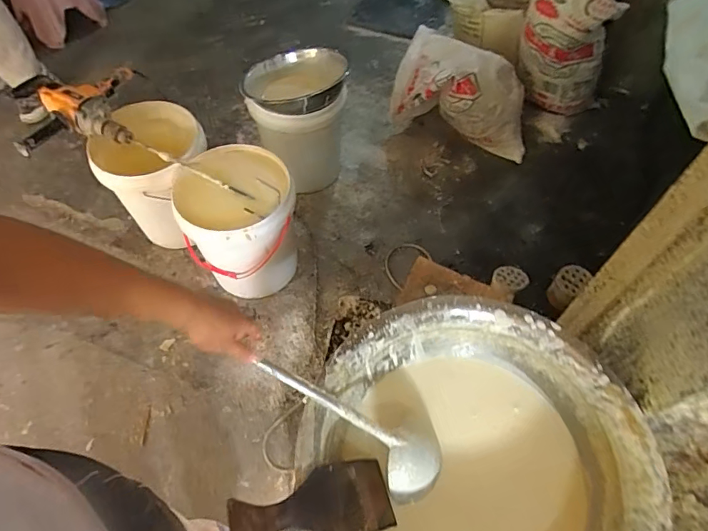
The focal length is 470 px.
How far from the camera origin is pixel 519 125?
5.453 feet

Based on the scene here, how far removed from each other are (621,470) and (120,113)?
1.419 metres

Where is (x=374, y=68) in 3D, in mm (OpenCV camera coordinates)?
(82, -795, 1905)

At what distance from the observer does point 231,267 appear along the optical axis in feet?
4.077

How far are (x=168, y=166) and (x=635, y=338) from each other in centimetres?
108.1

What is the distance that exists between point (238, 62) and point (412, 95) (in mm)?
835

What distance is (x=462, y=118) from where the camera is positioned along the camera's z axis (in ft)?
5.271

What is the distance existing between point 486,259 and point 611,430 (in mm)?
897

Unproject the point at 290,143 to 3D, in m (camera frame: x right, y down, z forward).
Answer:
(-0.194, -0.374, 1.453)

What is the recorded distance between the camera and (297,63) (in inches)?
56.75

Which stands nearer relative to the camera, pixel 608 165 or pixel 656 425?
pixel 656 425

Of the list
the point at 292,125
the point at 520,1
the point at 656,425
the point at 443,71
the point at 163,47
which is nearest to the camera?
the point at 656,425

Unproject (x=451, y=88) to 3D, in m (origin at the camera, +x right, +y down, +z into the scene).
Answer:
(0.323, -0.586, 1.567)

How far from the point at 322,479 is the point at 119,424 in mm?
886

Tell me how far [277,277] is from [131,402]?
0.499 metres

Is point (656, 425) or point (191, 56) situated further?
point (191, 56)

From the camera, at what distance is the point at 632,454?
0.573 metres

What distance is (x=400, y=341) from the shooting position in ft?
2.226

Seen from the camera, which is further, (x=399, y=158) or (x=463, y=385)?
(x=399, y=158)

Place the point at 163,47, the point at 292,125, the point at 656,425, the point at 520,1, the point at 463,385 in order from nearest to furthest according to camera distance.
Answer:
the point at 656,425
the point at 463,385
the point at 292,125
the point at 520,1
the point at 163,47

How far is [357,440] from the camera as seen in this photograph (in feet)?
2.175

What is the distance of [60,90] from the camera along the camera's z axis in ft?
3.962

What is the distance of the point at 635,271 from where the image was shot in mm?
716
